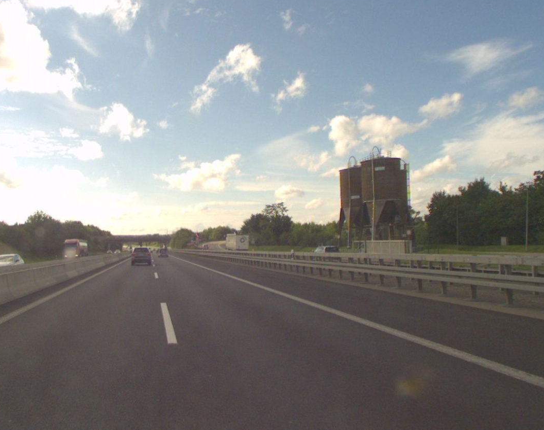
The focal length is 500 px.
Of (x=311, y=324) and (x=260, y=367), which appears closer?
(x=260, y=367)

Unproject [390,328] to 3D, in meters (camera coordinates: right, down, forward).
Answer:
(1.98, 2.04, 9.63)

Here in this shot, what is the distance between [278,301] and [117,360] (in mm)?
8168

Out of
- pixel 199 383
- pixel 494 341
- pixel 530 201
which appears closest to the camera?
pixel 199 383

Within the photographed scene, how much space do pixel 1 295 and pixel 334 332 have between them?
371 inches

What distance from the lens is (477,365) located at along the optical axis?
6.85 metres

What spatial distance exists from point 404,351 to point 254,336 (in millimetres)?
2287

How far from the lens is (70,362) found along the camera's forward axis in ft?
20.3

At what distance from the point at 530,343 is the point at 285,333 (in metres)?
3.56

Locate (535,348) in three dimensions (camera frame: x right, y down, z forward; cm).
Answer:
(359, 192, 818)

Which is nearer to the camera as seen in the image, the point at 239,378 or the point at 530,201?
the point at 239,378

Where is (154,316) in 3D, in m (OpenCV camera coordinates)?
(-2.64, 2.22, 10.65)

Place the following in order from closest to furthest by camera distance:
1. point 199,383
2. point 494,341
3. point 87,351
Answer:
1. point 199,383
2. point 87,351
3. point 494,341

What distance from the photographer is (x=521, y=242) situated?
83.1m

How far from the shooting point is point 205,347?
294 inches

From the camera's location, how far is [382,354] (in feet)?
24.5

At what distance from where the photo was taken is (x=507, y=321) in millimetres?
10791

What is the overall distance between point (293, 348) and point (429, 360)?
178cm

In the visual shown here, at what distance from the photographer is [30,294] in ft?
50.5

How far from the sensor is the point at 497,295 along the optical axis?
636 inches

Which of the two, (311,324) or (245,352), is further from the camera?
(311,324)

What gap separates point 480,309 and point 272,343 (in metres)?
6.46

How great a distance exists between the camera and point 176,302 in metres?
13.6
